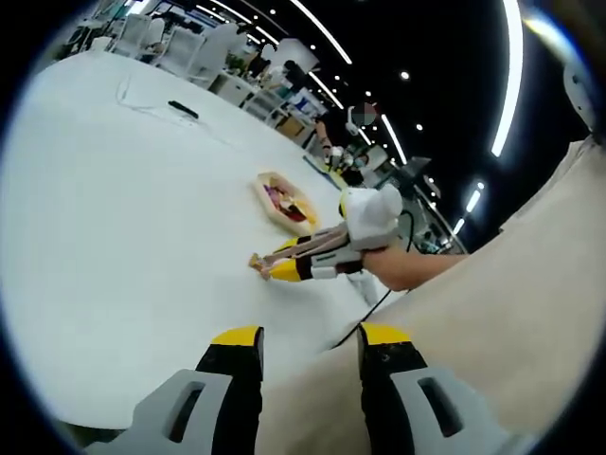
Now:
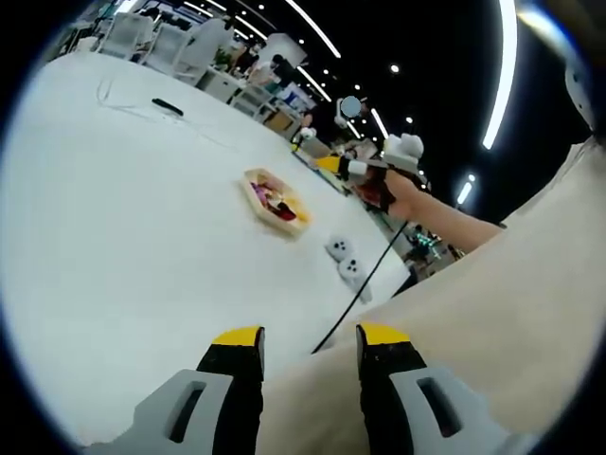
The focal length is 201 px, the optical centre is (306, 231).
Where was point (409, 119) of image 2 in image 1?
[419, 127]
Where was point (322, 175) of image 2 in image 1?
[331, 179]
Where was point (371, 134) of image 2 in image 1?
[382, 140]
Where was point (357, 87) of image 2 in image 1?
[368, 94]
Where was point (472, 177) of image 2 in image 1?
[480, 185]
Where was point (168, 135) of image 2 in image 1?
[183, 136]
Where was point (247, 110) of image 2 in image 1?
[259, 114]
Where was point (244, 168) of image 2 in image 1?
[257, 171]
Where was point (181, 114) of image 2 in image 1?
[196, 116]
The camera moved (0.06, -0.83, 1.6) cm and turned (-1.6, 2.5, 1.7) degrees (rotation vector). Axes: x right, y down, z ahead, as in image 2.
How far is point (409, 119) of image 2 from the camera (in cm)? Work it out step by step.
Same point in image 1: (419, 127)
Lens distortion: too large to triangulate
Estimated depth ≈ 362.4 cm
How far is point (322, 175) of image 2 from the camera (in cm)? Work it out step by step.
Same point in image 1: (331, 179)
Lens distortion: small
Without the rotation = (331, 179) rotated by (1.6, -2.5, -1.7) degrees = (321, 173)
Parallax in y = 173 − 175 = -2 px, too small to triangulate
Estimated depth ≈ 132.3 cm
